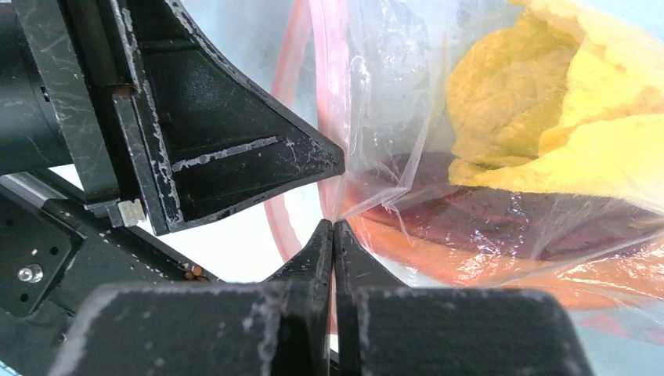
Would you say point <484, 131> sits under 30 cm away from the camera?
yes
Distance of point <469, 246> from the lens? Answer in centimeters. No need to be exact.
about 24 cm
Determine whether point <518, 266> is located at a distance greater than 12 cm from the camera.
yes
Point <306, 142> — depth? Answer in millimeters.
about 145 mm
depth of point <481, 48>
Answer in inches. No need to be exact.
about 10 in
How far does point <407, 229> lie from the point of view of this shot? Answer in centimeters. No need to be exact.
about 24 cm
